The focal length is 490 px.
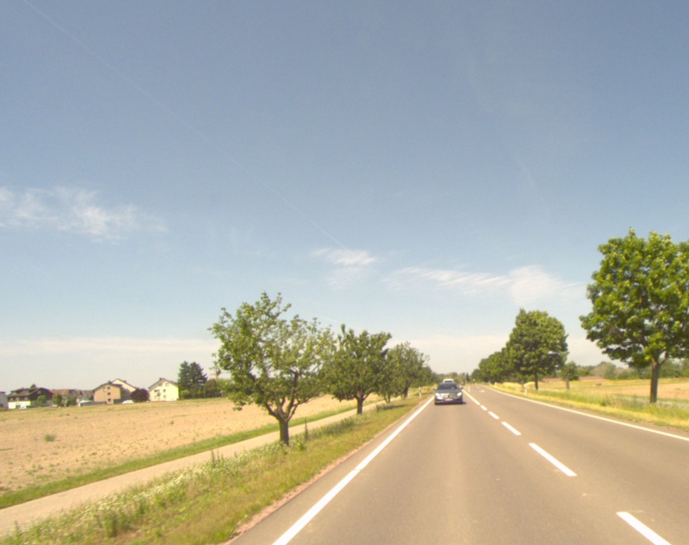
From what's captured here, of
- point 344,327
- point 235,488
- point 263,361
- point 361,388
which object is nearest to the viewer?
point 235,488

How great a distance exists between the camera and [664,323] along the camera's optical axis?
18.7 m

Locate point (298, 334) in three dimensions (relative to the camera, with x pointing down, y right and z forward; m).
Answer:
(2.19, -1.52, 17.87)

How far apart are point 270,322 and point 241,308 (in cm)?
142

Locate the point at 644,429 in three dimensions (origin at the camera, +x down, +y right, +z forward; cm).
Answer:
(439, 874, 1230)

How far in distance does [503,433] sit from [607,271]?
43.6 feet

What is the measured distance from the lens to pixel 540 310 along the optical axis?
5328 centimetres

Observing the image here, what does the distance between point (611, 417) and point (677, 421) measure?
8.65ft

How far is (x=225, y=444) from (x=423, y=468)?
18.4 meters

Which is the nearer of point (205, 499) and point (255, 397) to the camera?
point (205, 499)

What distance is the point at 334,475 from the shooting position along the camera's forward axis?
865 centimetres

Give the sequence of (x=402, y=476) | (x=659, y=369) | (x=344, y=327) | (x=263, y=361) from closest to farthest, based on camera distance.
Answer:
1. (x=402, y=476)
2. (x=263, y=361)
3. (x=659, y=369)
4. (x=344, y=327)

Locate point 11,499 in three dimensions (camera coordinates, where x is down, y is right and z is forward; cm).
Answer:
(609, -866, 1399)

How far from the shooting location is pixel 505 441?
1167cm

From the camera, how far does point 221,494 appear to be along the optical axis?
8499 millimetres

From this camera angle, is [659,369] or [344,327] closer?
[659,369]

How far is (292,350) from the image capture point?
16264 mm

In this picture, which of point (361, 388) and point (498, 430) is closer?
point (498, 430)

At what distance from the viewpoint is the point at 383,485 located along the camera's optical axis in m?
7.39

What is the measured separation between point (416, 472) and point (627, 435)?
6.95 meters

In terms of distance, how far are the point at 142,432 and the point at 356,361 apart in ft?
56.4

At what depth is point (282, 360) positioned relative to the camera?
1651cm

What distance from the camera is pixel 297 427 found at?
111 ft
